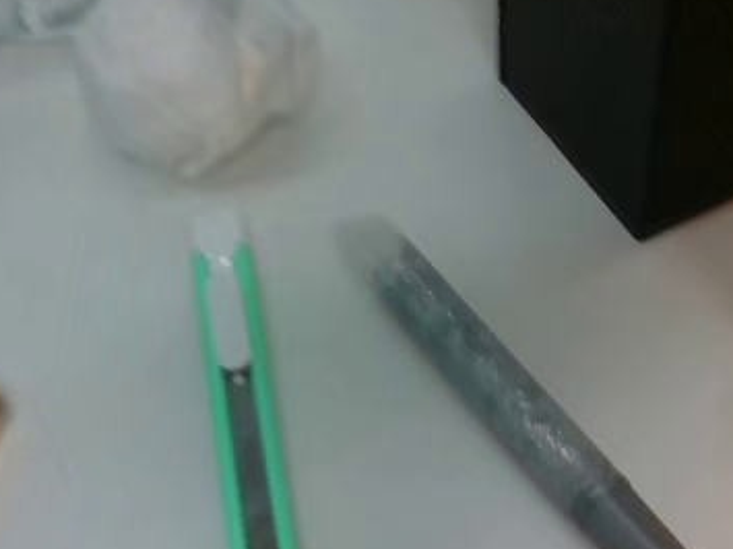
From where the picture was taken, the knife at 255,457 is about twenty-nine centimetres away.
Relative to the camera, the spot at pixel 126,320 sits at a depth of thirty-two centimetres.
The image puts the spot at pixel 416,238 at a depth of thirty-three centimetres.
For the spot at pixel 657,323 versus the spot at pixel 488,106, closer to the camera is the spot at pixel 657,323.
